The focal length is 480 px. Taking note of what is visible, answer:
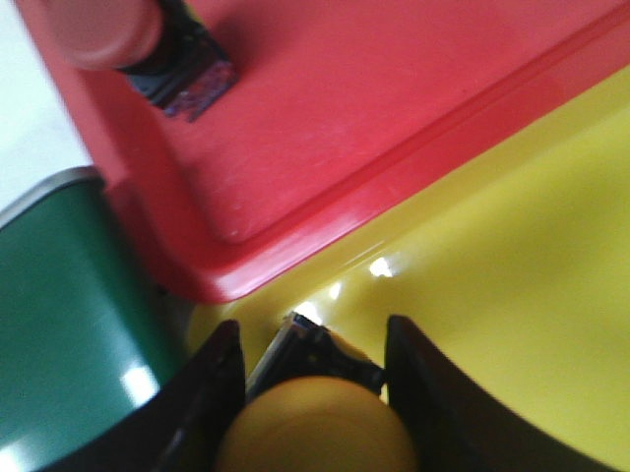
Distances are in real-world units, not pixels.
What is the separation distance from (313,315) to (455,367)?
130mm

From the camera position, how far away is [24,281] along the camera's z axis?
0.560ft

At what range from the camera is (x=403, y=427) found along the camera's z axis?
9.2 cm

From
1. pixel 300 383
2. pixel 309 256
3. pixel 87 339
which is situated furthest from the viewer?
pixel 309 256

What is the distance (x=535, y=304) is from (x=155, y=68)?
17.7 cm

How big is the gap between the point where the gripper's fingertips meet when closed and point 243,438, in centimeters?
3.4

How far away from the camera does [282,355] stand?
118 mm

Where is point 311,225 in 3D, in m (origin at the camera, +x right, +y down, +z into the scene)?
(0.000, 0.000, 0.189)

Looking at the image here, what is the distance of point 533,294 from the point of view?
198 millimetres

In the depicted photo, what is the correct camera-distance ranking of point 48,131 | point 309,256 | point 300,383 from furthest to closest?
1. point 48,131
2. point 309,256
3. point 300,383

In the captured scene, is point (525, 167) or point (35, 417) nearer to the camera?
point (35, 417)

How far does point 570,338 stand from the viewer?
195 mm

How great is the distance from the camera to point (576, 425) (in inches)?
7.60

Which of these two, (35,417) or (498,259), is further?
(498,259)

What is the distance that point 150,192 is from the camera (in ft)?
0.678

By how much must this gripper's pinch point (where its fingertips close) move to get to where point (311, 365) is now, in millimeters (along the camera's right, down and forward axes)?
(-3, 2, 1)

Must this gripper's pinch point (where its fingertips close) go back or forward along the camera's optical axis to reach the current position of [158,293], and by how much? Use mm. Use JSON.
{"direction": "forward", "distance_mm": 60}

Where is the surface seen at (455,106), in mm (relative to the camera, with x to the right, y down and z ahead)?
(60, -49, 204)

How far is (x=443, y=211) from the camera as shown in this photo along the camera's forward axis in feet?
0.675

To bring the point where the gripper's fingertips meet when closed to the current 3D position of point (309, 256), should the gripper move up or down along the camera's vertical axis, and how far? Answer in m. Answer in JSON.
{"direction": "up", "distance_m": 0.020}

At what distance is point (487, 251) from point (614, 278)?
0.158ft

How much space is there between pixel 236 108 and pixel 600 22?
154 mm

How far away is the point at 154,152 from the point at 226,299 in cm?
7.9

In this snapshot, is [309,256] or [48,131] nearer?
[309,256]

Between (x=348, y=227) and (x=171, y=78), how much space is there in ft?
0.307

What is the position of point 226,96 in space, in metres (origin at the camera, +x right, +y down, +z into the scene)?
(-0.040, -0.061, 0.230)

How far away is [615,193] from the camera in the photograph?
193mm
